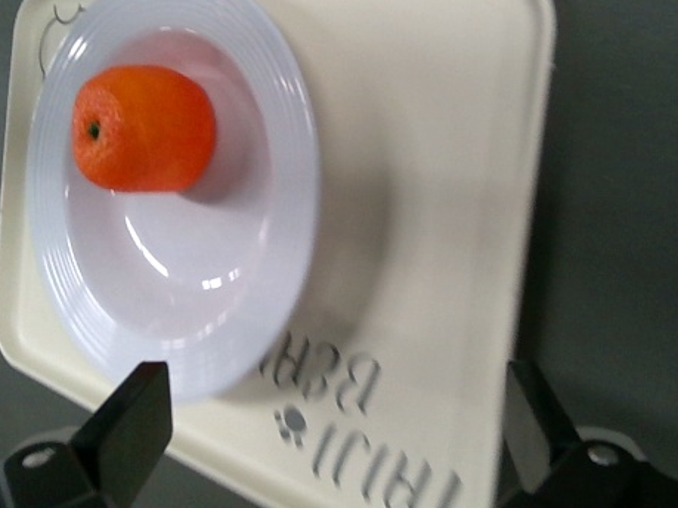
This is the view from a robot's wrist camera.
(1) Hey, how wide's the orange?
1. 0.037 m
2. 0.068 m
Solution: 2. 0.068 m
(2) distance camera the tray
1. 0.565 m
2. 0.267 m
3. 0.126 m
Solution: 2. 0.267 m
